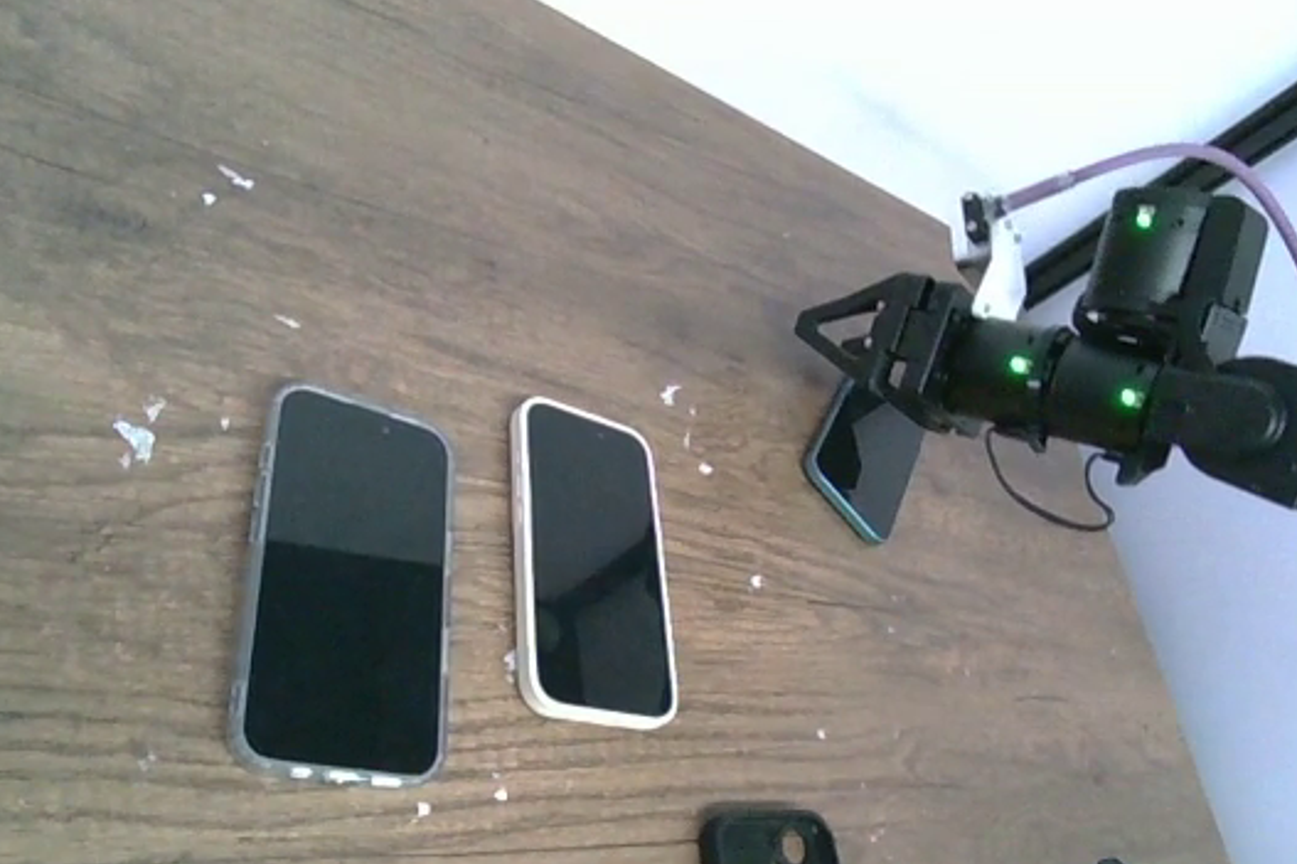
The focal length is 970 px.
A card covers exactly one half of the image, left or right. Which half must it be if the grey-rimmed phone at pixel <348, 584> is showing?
right
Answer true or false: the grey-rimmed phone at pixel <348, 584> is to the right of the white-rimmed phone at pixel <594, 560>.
false
